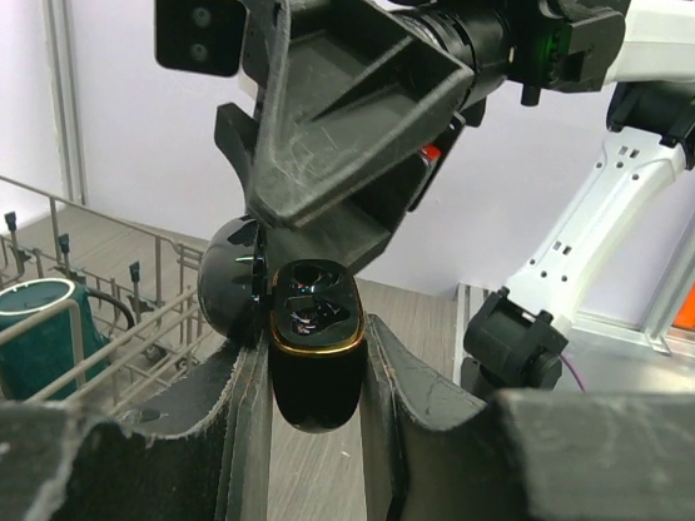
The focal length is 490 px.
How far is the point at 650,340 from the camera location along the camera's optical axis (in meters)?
0.744

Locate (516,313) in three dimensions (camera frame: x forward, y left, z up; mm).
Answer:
(469, -159, -50)

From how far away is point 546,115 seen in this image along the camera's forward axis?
68.6 cm

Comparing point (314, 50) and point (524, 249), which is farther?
point (524, 249)

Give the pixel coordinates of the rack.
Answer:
[1,247]

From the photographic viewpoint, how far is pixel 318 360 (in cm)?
11.5

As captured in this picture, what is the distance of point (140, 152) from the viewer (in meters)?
0.848

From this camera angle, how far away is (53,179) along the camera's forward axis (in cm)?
85.6

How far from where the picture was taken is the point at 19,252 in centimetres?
56.9

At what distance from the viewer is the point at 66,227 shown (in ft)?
2.604

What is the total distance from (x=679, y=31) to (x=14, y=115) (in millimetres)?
860

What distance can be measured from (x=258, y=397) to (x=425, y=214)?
2.326ft

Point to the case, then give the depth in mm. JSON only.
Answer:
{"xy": [316, 341], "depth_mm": 116}

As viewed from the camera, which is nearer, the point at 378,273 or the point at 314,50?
the point at 314,50

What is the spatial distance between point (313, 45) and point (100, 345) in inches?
15.50

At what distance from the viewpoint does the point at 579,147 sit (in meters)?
0.695

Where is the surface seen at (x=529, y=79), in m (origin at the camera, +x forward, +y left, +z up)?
(0.267, -0.098, 0.097)

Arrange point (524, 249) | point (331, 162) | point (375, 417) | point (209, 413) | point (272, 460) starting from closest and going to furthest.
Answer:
point (209, 413)
point (375, 417)
point (331, 162)
point (272, 460)
point (524, 249)

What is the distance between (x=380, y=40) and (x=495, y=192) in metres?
0.615
